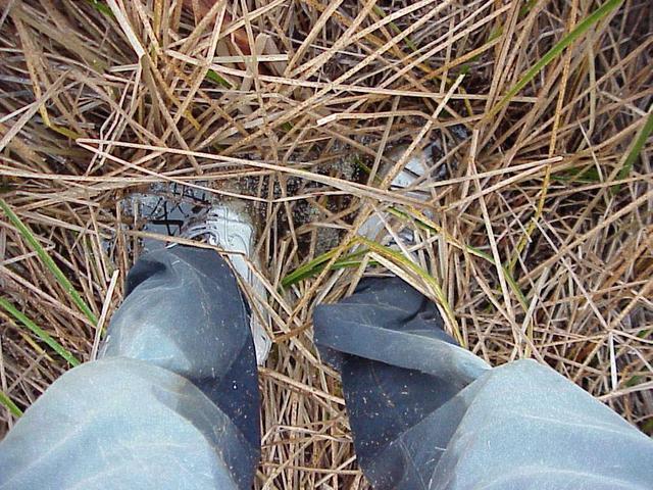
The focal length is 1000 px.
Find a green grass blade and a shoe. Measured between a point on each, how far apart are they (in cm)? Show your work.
Green grass blade: pixel (468, 248), depth ~ 128.3 cm
Shoe: pixel (208, 228), depth ~ 135.7 cm
Offset across the image ~ 34.3 cm
Depth offset = 135.7 - 128.3 = 7.4 cm
Distance = sqrt(offset across the image**2 + depth offset**2) = sqrt(34.3**2 + 7.4**2) = 35.1 cm
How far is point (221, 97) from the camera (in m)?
1.26
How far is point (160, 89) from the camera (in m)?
1.23
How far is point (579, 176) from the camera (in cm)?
134.0
